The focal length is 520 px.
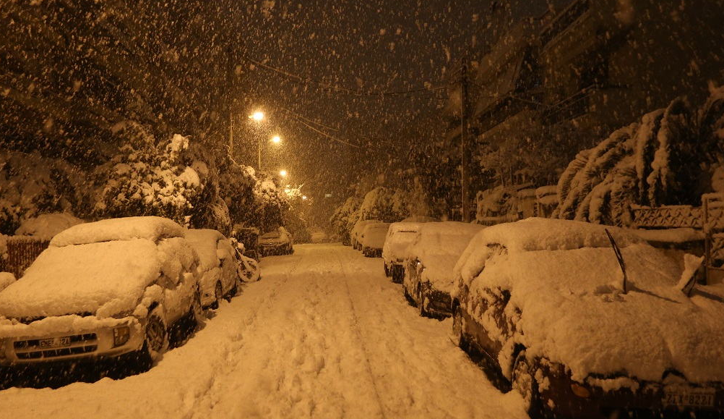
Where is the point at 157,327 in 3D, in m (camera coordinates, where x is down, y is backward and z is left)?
(1.56, -6.79, 2.72)

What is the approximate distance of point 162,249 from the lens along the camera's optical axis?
7929 millimetres

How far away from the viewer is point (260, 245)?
27626 mm

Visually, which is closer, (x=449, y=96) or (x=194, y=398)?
(x=194, y=398)

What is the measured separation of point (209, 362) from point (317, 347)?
4.88 ft

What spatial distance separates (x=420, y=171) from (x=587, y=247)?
81.5 ft

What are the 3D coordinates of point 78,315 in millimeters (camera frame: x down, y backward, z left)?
(1232, -5895, 3290)

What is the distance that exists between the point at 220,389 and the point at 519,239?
3.77 meters

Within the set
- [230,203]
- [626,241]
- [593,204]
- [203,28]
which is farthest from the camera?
[203,28]

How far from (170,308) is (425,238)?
609 centimetres

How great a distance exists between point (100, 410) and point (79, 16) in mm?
17272

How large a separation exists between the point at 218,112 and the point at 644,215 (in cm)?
2734

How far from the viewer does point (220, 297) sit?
10745 millimetres

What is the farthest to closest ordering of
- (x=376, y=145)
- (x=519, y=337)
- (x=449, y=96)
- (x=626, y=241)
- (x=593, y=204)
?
1. (x=376, y=145)
2. (x=449, y=96)
3. (x=593, y=204)
4. (x=626, y=241)
5. (x=519, y=337)

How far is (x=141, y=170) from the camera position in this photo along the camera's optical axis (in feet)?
46.6

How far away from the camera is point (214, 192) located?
54.7 ft

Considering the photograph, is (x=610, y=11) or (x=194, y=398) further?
(x=610, y=11)

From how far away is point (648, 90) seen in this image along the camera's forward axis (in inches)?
877

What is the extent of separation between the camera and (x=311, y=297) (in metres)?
11.8

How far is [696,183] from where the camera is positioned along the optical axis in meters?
11.0

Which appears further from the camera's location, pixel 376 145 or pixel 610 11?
pixel 376 145

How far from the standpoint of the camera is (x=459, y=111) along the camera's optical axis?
128 feet

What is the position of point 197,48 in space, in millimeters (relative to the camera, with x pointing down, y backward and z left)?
(-9340, -29898, 9581)
